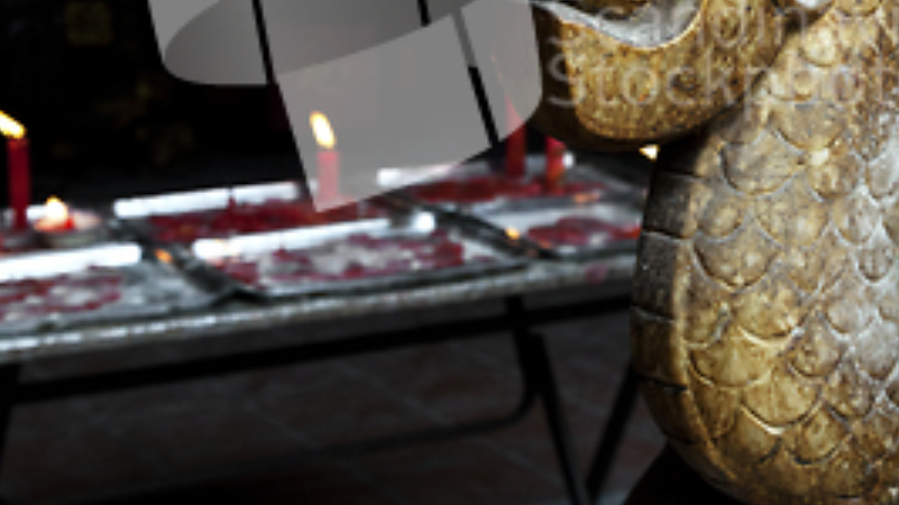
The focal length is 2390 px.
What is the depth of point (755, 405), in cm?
90.0
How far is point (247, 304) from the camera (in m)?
1.65
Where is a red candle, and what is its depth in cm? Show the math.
Pixel: (15, 166)
Opposite edges: (1, 112), (25, 227)
Apparent size = √((25 - 1)² + (227 - 112)²) = 117 px
Real size ≈ 9.0 cm
Depth = focal length × real size / apparent size = 2390 × 9.0 / 117 = 183.8 cm
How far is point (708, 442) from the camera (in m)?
0.90
